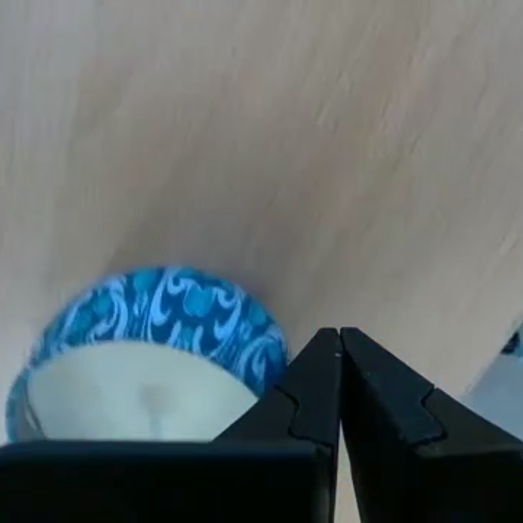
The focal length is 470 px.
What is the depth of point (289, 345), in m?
0.127
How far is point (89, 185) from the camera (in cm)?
11.0
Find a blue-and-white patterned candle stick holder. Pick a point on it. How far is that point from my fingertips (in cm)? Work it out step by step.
Where the fingertips would meet: at (335, 348), depth ≈ 11.0 cm
Blue-and-white patterned candle stick holder: at (173, 324), depth ≈ 9.3 cm
Ahead = object depth − fingertip depth = 9.3 − 11.0 = -1.7 cm
Right of the fingertips ≈ -3.3 cm
Down from the fingertips ≈ -0.8 cm
Distance = √(ahead² + right² + down²) = √((-1.7)² + (-3.3)² + (-0.8)²) = 3.8 cm
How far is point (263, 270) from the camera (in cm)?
11.8
